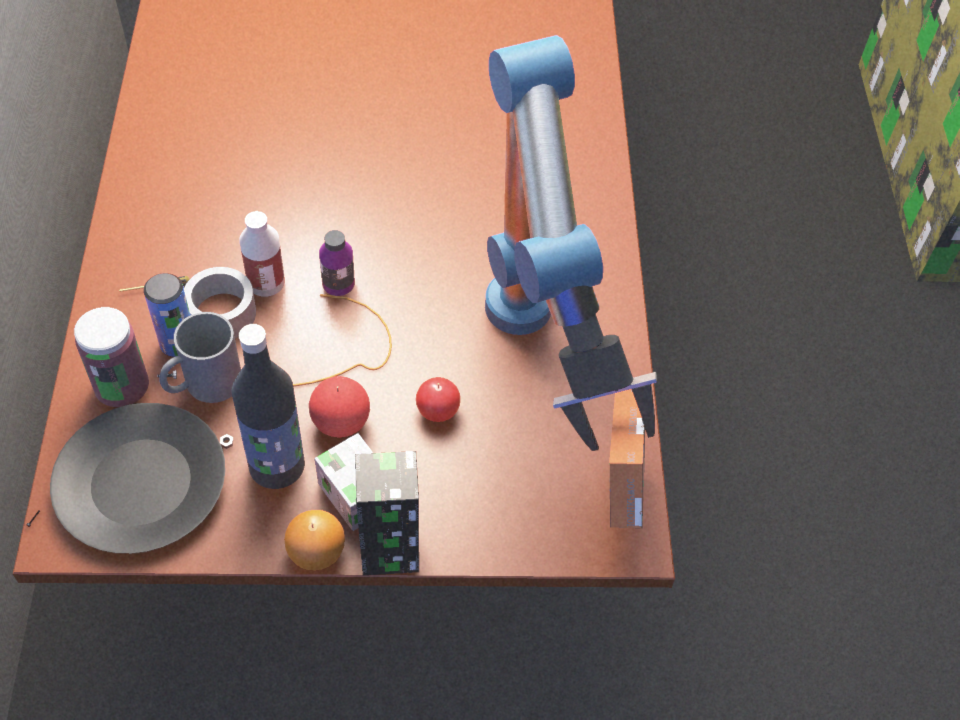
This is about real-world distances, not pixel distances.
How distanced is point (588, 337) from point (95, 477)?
691 mm

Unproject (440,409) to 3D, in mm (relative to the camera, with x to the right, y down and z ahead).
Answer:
(-54, 68, 1693)

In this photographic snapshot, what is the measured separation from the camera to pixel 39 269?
254.0 centimetres

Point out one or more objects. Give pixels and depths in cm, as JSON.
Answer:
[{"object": "mug", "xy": [206, 371], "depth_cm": 167.3}, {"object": "plate", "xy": [137, 478], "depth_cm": 166.0}]

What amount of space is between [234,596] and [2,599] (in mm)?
448

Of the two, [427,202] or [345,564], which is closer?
[345,564]

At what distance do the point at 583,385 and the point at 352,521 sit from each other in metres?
0.353

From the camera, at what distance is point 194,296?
180.5cm

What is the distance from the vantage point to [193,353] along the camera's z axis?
1.748m

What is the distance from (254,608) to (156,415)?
934mm

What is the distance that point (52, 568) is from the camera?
1.585m

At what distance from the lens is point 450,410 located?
5.578 ft

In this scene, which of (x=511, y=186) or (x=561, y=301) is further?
(x=511, y=186)

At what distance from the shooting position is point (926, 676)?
2.506m

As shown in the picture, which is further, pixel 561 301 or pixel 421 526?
pixel 421 526

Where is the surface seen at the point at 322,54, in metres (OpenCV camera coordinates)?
(-0.274, -0.531, 2.152)

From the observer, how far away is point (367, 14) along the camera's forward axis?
7.273 ft

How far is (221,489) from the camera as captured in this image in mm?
1636
